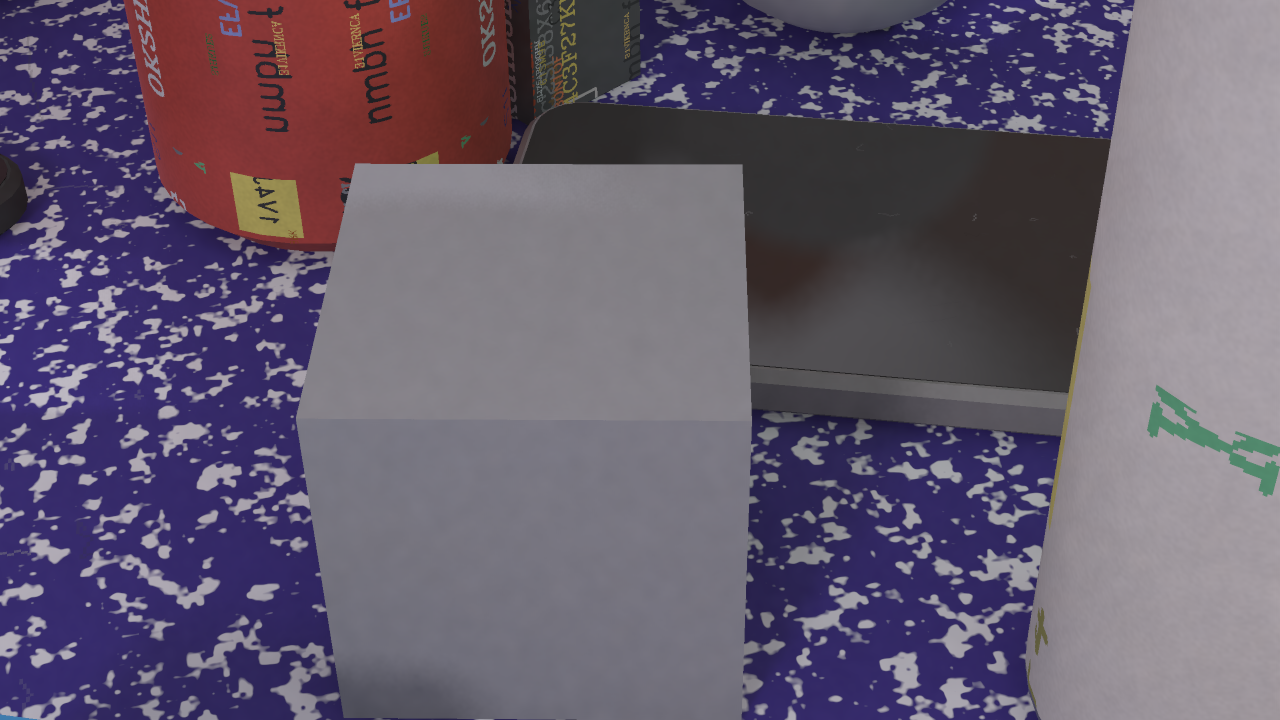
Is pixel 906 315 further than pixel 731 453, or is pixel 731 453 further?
pixel 906 315

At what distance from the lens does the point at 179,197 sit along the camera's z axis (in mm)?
325

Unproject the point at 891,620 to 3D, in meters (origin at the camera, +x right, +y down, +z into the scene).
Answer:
(0.033, 0.035, 0.262)

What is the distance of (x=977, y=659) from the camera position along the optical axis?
256mm

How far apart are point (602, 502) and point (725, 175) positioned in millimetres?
51

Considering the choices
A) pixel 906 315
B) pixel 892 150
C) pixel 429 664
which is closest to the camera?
pixel 429 664

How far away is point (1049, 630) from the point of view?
0.235 metres

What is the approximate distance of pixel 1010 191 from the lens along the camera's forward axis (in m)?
0.324

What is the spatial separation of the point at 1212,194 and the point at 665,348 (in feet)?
0.225

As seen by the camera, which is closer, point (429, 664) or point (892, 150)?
point (429, 664)

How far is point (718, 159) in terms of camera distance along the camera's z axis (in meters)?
0.332

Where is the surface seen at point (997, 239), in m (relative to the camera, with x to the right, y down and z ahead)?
(0.057, -0.019, 0.313)

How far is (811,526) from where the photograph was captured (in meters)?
0.276

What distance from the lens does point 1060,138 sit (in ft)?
1.101

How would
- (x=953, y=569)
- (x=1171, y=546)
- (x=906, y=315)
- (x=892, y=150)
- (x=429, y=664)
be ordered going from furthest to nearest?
(x=892, y=150), (x=906, y=315), (x=953, y=569), (x=429, y=664), (x=1171, y=546)

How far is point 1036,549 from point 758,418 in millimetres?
46

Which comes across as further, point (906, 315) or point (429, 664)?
point (906, 315)

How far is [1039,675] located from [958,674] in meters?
0.016

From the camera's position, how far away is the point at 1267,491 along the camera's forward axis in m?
0.194

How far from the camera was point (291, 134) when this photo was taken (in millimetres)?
305

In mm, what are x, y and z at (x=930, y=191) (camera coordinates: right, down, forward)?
(48, -28, 324)

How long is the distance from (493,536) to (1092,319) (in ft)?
0.237

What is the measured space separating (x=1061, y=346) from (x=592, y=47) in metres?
0.108
